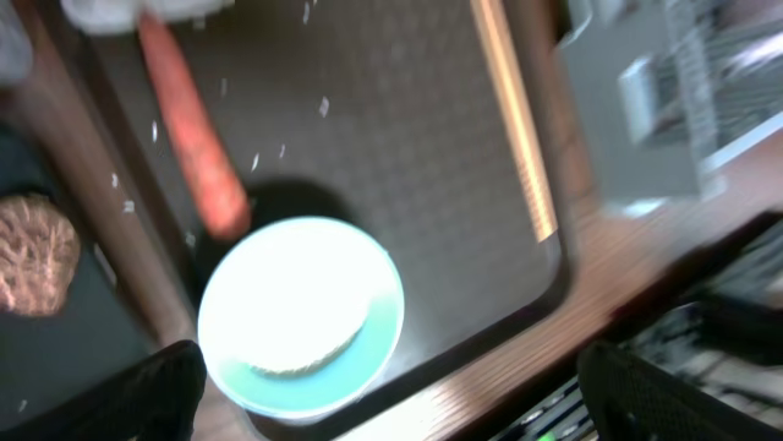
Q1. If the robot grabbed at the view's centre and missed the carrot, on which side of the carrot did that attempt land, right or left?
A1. Right

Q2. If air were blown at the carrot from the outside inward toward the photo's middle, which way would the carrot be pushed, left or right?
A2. Right

